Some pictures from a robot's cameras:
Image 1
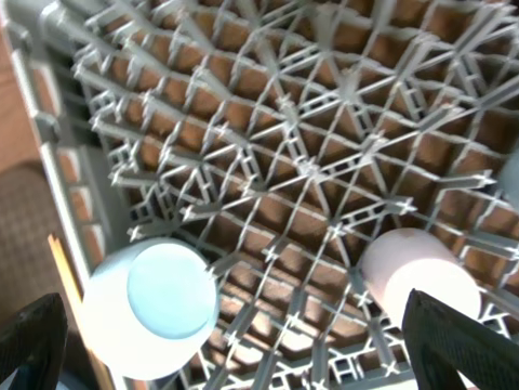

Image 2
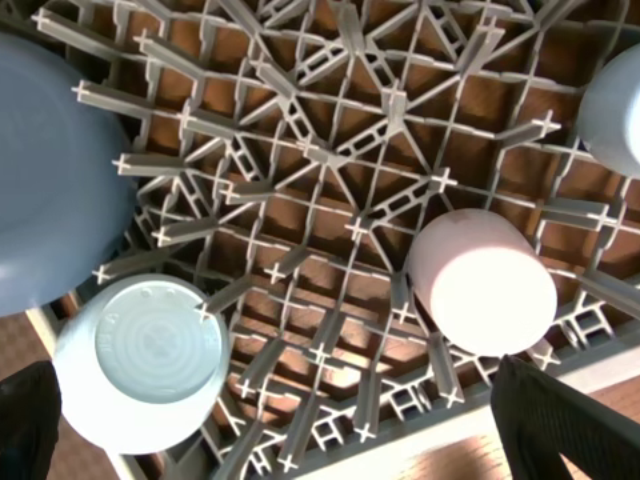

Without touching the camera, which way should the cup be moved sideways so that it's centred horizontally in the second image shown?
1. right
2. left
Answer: 2
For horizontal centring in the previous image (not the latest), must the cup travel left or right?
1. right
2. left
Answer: 1
